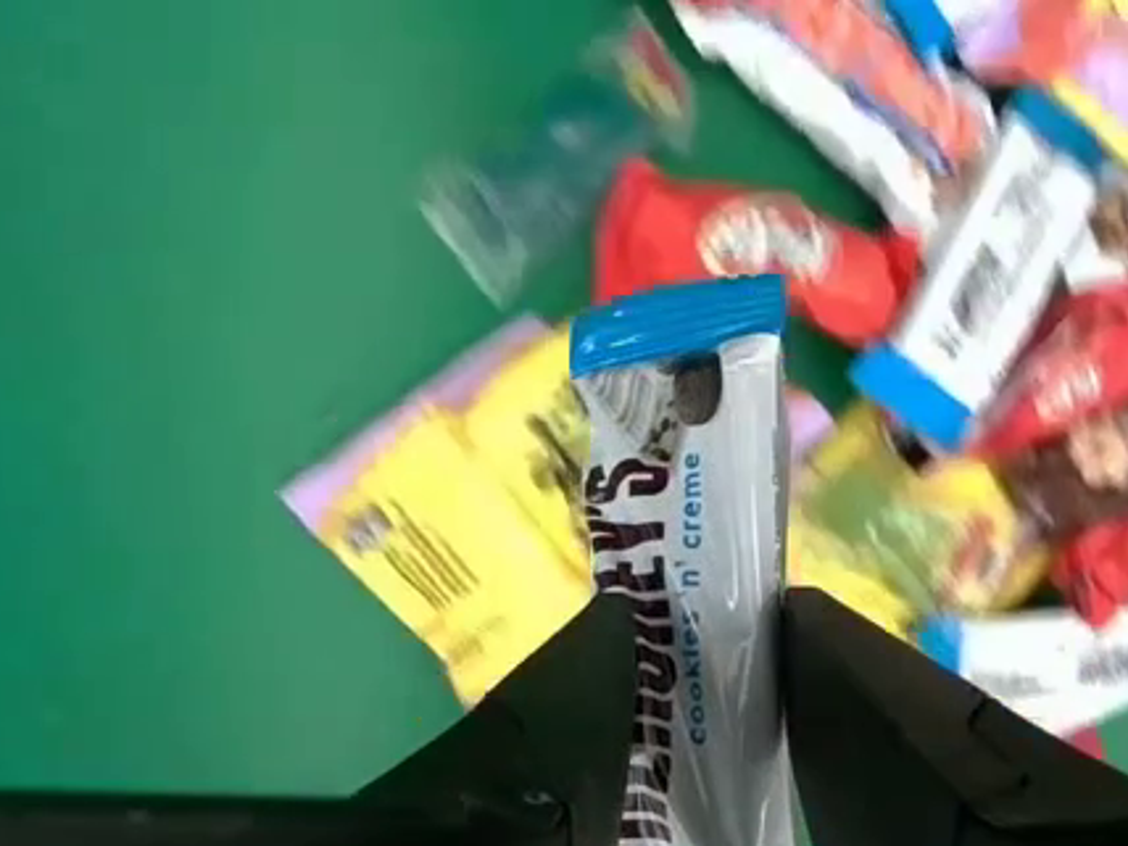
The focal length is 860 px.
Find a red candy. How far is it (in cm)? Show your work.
Location: (681, 233)
Edges: (598, 227), (912, 282)
Apparent size = sqrt((912 - 598)**2 + (282 - 227)**2) = 319 px
Actual size ~ 8.2 cm
Depth = focal length * actual size / apparent size = 860 * 8.2 / 319 = 22.1 cm
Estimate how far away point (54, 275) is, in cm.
20.6
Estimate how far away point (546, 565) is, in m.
0.225
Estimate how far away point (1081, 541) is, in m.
0.227
